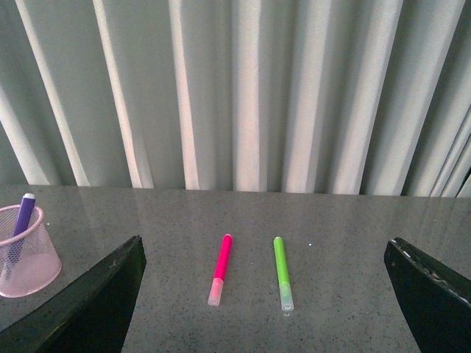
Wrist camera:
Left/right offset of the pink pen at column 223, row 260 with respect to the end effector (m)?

0.028 m to the left, more or less.

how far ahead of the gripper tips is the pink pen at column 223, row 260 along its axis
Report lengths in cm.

Close to 25.2 cm.

